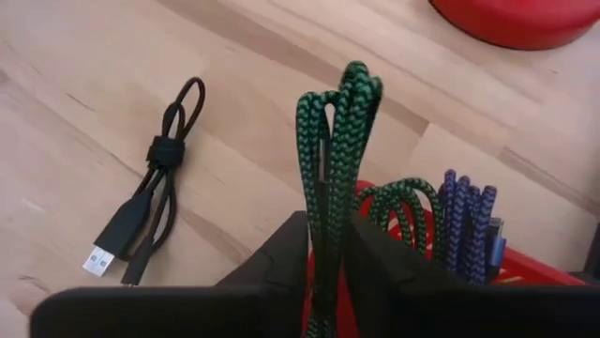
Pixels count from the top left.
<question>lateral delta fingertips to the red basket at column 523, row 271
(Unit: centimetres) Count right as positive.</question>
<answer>+8.1</answer>
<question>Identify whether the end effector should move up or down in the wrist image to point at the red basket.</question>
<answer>down</answer>
